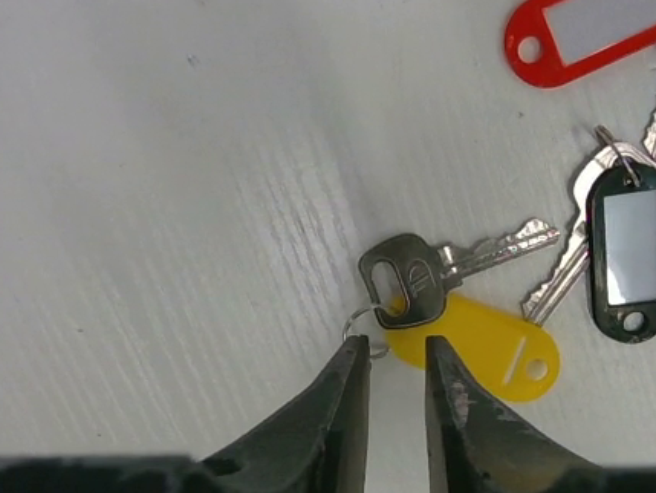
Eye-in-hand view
Input: Is the yellow-tagged key within 2 inches of the gripper's fingertips, taking the shortest straight path? Format: JSON
Output: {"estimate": true}
Input: As pictured, is the red tag to the left or the right of the gripper fingers? Format: JSON
Output: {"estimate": "right"}
Input: To be placed on the yellow-tagged key, does the red tag have to go down or up in the frame? Format: JSON
Output: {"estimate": "down"}
